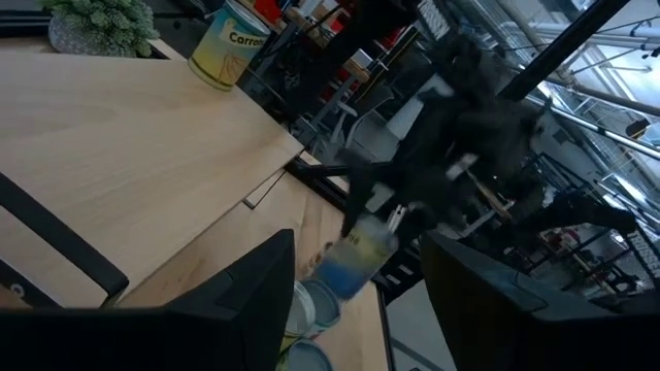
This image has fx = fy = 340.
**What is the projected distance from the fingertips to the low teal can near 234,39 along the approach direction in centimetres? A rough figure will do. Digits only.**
36

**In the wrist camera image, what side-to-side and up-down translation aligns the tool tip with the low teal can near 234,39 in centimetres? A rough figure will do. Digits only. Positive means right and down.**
-13, -9

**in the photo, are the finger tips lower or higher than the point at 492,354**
higher

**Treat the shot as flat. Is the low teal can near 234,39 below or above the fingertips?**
above

